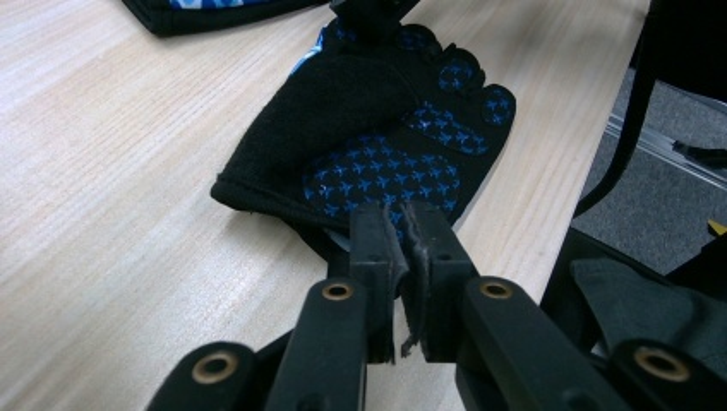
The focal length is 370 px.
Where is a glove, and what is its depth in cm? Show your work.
Pixel: (379, 129)
Endpoints: (281, 88), (466, 202)
Size in pixels = sqrt((466 - 281)^2 + (202 - 88)^2) = 217 px
Actual size ≈ 7.2 cm
Depth = focal length * actual size / size in pixels = 370 * 7.2 / 217 = 12.3 cm
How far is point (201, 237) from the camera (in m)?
0.119
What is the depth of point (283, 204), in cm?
10.2
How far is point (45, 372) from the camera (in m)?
0.097
